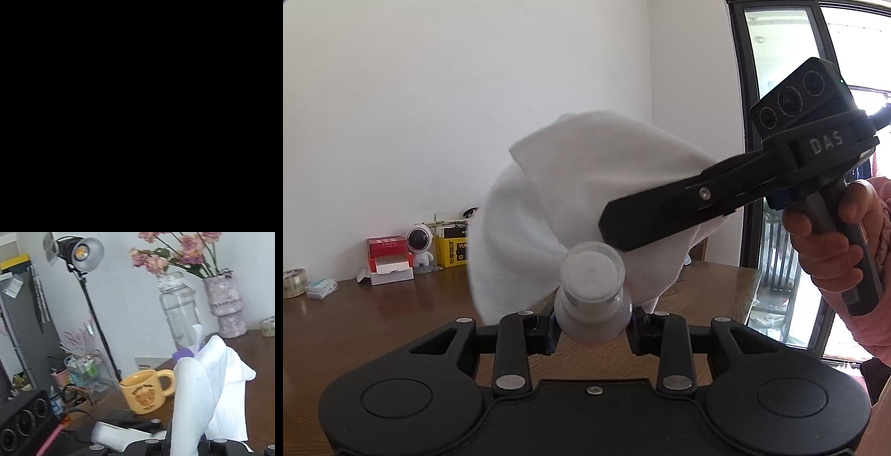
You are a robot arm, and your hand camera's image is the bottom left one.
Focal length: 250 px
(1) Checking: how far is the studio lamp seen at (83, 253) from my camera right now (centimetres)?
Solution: about 123 centimeters
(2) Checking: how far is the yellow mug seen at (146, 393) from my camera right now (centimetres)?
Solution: about 57 centimeters
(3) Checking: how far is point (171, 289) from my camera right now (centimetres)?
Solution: about 72 centimeters
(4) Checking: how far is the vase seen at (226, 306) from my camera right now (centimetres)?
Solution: about 84 centimeters
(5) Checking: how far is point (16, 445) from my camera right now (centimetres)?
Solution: about 17 centimeters
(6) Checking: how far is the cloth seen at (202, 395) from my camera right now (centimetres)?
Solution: about 11 centimeters
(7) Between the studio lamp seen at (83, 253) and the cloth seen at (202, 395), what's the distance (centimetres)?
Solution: about 126 centimeters
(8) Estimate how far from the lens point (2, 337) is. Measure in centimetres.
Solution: about 382 centimeters
